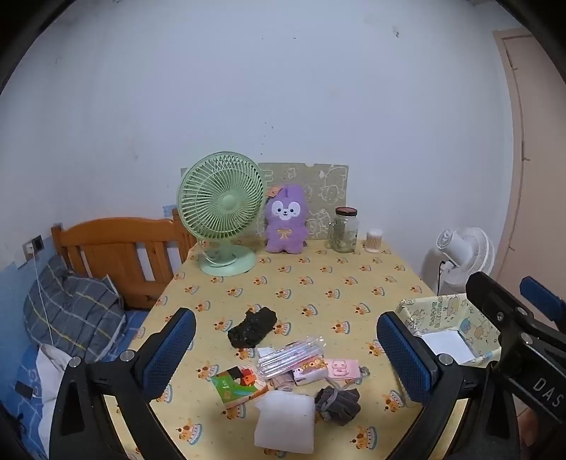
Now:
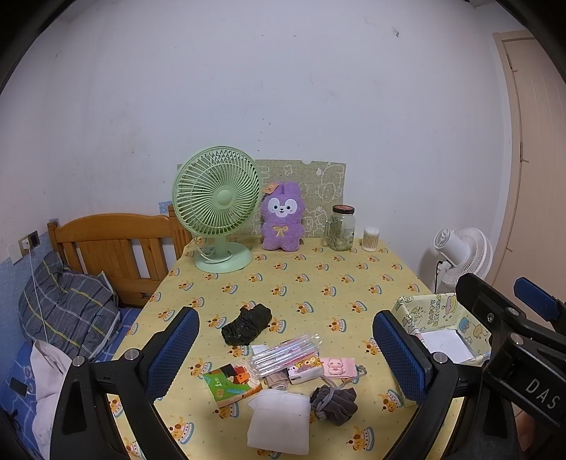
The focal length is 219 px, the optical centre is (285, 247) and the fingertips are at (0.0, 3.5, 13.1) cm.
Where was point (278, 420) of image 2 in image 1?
[284, 421]
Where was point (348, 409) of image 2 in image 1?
[351, 410]
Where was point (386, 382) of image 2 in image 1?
[389, 383]
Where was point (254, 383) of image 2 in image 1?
[261, 385]
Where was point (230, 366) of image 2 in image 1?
[237, 369]
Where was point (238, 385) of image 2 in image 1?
[245, 386]
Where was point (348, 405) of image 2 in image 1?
[352, 405]
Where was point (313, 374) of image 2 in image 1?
[318, 376]
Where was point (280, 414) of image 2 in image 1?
[286, 414]
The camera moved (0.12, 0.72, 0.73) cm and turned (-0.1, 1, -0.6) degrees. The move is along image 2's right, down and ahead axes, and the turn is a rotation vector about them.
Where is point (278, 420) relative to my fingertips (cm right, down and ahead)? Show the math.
Same point in image 1: (284, 421)
Lens distortion: too large to triangulate
Depth ≈ 19.9 cm
Right of the camera ≈ -0.8 cm
Down from the camera ≈ 20.6 cm
Offset = (right, down, depth) - fingertips = (-0.8, 20.6, 19.9) - (0.0, 3.5, 13.1) = (-0.8, 17.1, 6.8) cm
Between the fingers? no
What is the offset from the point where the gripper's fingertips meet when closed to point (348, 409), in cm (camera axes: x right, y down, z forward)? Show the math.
Same point in image 1: (351, 410)
Lens distortion: too large to triangulate
Depth ≈ 20.5 cm
Right of the camera ≈ 7.7 cm
Down from the camera ≈ 20.0 cm
Offset = (right, down, depth) - fingertips = (7.7, 20.0, 20.5) - (0.0, 3.5, 13.1) = (7.7, 16.5, 7.4) cm
Between the fingers? no
